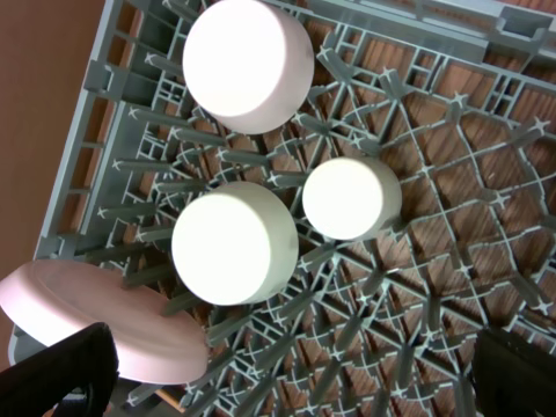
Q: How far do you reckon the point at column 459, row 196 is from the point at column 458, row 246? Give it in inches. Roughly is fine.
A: 2
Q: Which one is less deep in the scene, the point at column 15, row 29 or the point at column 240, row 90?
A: point at column 240, row 90
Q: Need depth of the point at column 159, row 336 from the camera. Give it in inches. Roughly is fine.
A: 12
